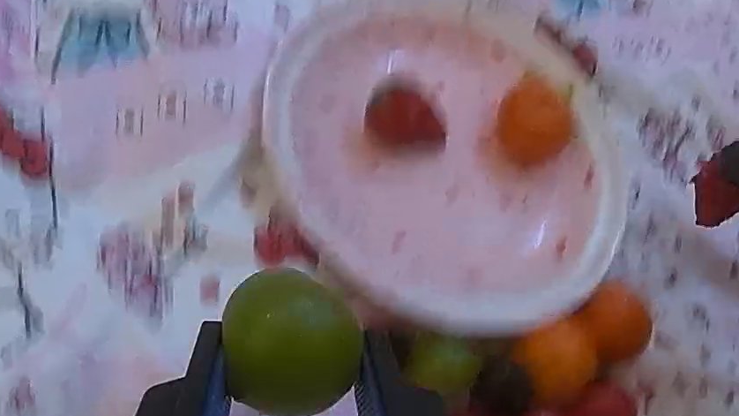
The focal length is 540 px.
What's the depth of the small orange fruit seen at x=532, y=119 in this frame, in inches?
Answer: 10.3 inches, roughly.
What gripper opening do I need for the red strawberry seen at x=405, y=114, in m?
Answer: Best guess: 0.038 metres.
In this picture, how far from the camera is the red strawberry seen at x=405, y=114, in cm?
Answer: That's 25.5 centimetres.
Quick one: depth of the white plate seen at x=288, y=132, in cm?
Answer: Looks like 25.1 centimetres.
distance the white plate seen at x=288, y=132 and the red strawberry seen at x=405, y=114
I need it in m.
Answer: My estimate is 0.057 metres.
